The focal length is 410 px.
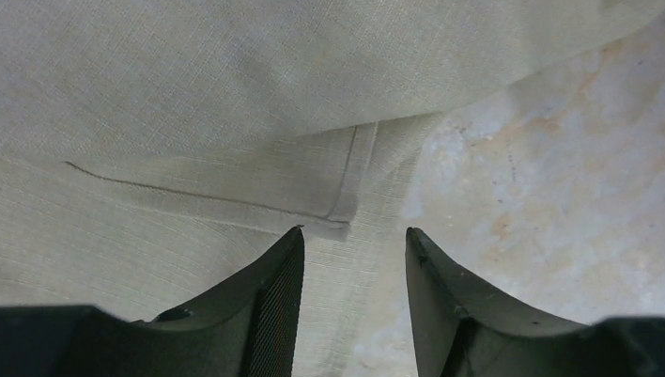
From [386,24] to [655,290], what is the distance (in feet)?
0.83

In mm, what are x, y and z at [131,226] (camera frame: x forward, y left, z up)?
(191, 92, -17)

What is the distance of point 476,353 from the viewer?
6.1 centimetres

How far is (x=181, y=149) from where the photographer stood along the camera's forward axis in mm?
176

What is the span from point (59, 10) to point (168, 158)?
0.07 meters

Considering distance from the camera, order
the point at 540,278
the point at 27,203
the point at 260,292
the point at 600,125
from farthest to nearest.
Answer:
the point at 540,278
the point at 600,125
the point at 27,203
the point at 260,292

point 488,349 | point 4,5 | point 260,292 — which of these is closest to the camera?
point 488,349

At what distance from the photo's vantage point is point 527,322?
67mm

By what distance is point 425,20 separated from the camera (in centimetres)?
16.6

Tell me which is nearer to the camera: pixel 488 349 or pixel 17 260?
pixel 488 349

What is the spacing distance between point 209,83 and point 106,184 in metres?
0.07

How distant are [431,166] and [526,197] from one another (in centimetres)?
6.1

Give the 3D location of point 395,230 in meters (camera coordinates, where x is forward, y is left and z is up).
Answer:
(0.212, -0.034, -0.022)

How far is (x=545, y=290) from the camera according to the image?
0.24 metres

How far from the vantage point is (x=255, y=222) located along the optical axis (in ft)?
0.65

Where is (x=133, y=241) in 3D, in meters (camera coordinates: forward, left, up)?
(0.193, 0.092, -0.024)

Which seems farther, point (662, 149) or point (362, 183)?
point (662, 149)

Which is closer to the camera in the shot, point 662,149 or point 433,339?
point 433,339

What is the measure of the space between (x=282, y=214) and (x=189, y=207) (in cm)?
4.3

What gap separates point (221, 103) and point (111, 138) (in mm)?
46

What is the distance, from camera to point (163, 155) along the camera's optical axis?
0.589 feet

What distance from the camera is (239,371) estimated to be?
0.06 m

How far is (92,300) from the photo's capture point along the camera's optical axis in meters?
0.20
